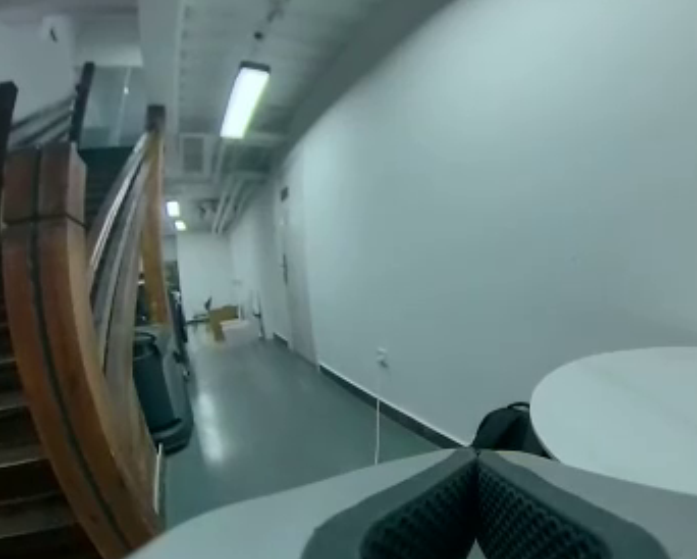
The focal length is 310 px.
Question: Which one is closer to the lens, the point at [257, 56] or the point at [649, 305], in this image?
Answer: the point at [649, 305]

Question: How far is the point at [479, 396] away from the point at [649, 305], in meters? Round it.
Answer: 0.8 meters

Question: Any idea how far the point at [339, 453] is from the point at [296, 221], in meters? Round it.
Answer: 2.2 meters

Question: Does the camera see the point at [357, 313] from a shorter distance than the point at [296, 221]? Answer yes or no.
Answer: yes

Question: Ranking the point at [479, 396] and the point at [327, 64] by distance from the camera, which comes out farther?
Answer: the point at [327, 64]

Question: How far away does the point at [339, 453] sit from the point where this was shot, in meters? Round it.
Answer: 1.6 meters

